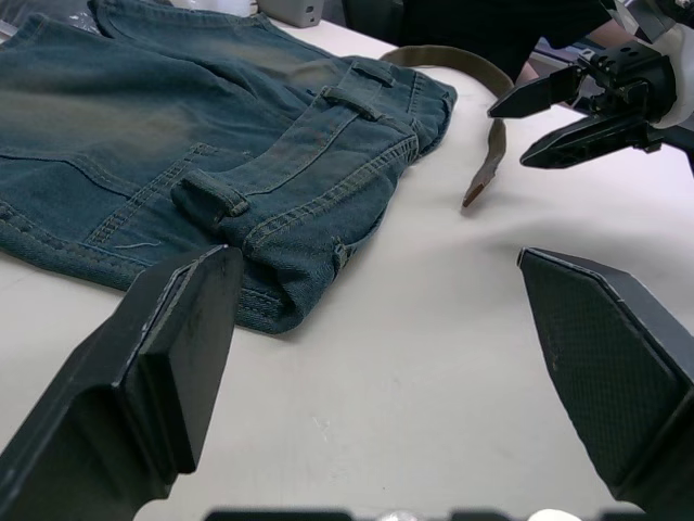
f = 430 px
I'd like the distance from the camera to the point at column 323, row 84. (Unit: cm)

46.8 centimeters

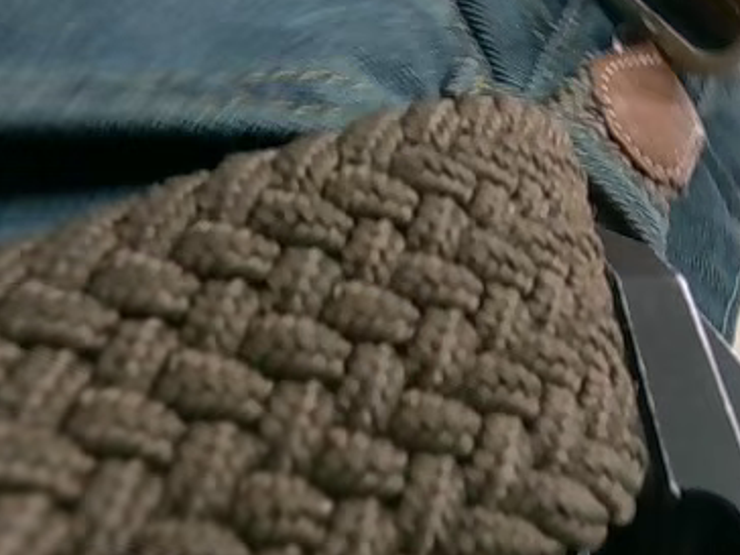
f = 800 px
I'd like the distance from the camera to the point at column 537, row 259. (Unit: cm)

6.3 centimeters

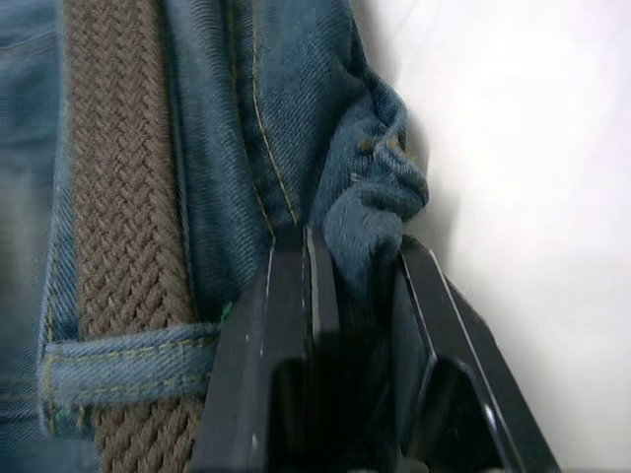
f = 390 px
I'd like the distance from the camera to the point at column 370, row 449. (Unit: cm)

7.1 centimeters

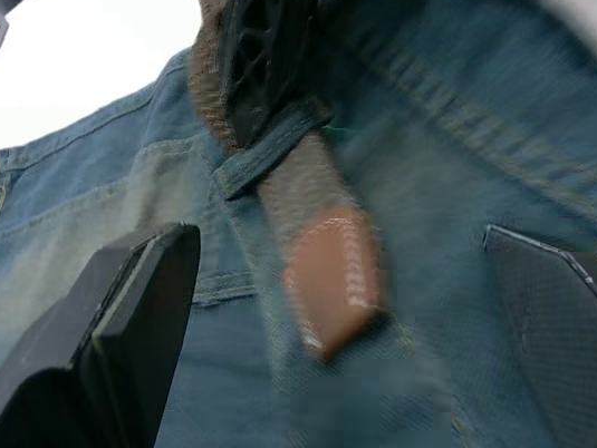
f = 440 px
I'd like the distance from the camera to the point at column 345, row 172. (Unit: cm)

13.8 centimeters

